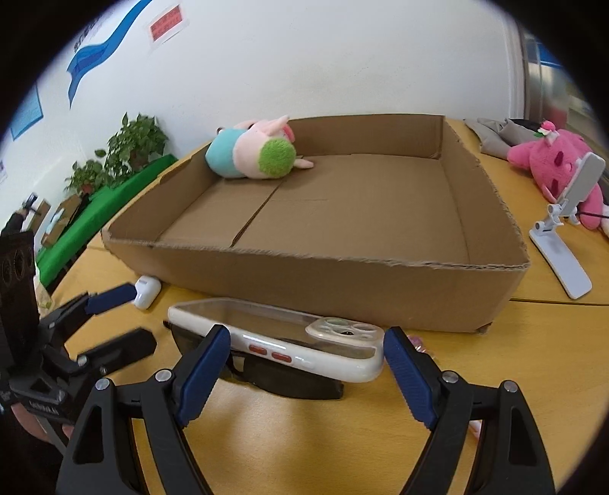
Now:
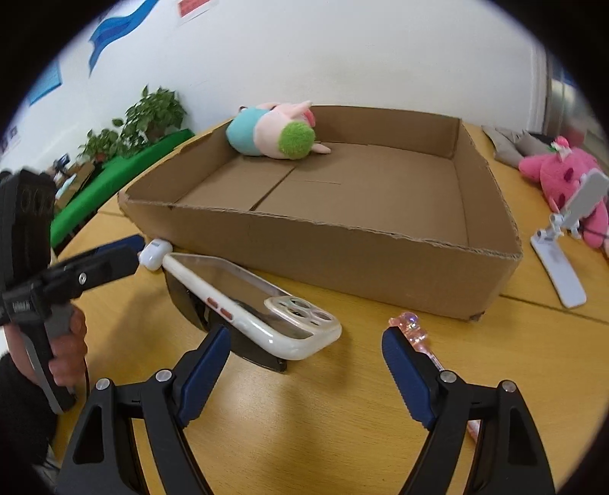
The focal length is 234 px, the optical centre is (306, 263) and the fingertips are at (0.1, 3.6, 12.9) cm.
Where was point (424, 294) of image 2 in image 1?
[425, 316]
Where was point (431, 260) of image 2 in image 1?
[431, 281]
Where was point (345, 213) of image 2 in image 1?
[334, 232]
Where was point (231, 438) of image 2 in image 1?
[251, 468]
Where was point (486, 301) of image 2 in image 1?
[493, 312]
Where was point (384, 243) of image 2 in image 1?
[379, 270]
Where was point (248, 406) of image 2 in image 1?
[263, 437]
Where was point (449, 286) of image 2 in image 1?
[451, 307]
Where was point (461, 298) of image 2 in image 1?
[465, 316]
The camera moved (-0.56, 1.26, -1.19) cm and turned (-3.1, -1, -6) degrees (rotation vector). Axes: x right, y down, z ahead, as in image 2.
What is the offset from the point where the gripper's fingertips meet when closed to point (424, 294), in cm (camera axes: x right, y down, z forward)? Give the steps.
Same point in image 1: (425, 316)
Lens distortion: too large to triangulate
Estimated depth: about 14.2 cm
Right of the camera: about 7.9 cm
Down from the camera: about 2.1 cm
From the fingertips = (right, down, depth) - fingertips = (7.9, 2.1, 14.2) - (0.1, 3.6, 12.9) = (7.8, -1.5, 1.3) cm
Would the fingertips close on that exact spot? no
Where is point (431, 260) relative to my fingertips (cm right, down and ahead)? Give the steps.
Same point in image 1: (431, 281)
Lens distortion: too large to triangulate
Estimated depth: about 11.4 cm
Right of the camera: about 6.8 cm
Down from the camera: about -0.2 cm
From the fingertips = (right, down, depth) - fingertips = (6.8, -0.2, 11.4) - (0.1, 3.6, 12.9) = (6.7, -3.8, -1.5) cm
Would the fingertips close on that exact spot? no
